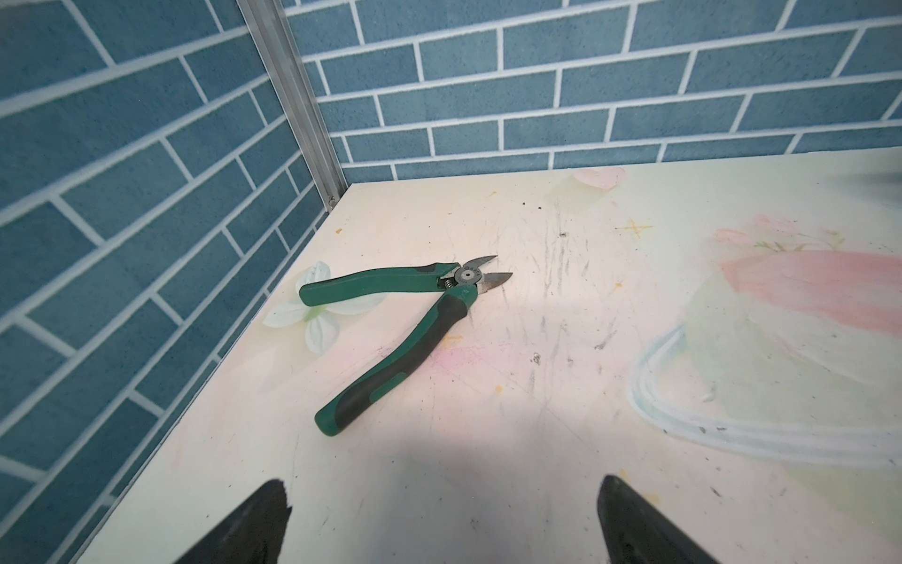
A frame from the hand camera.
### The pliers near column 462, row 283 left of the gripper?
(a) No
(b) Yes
a

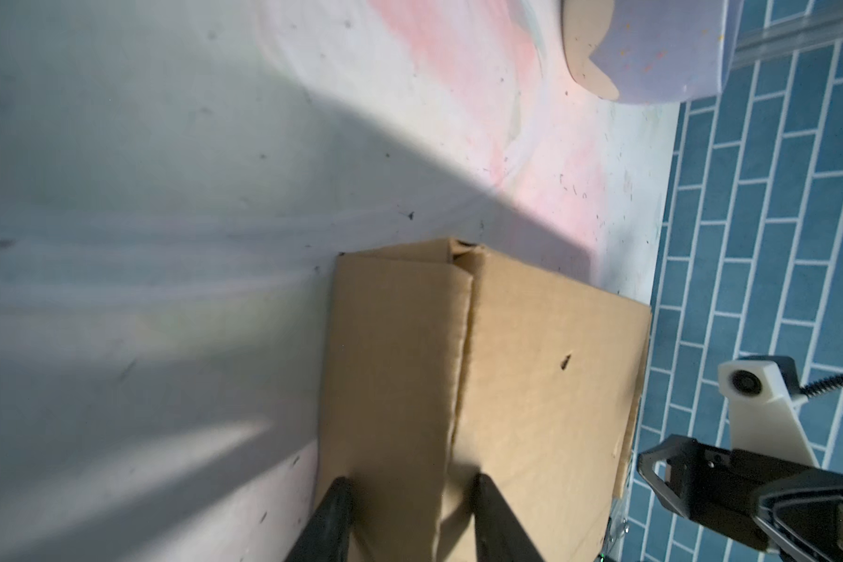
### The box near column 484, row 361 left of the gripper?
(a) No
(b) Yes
a

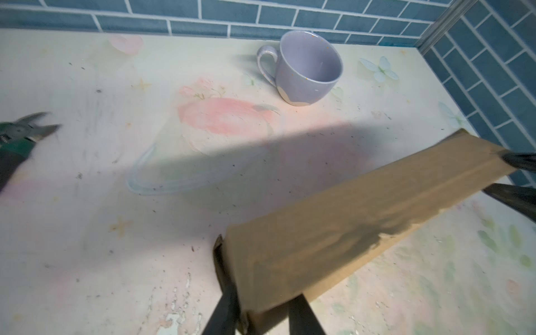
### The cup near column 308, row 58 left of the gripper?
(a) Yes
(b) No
b

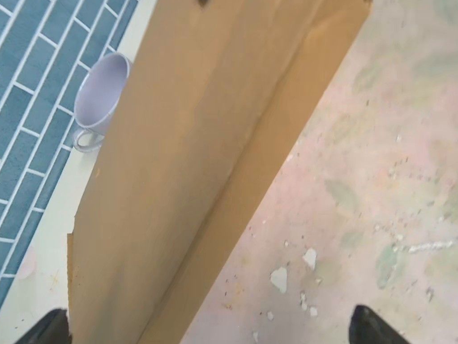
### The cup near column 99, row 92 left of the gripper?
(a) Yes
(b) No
a

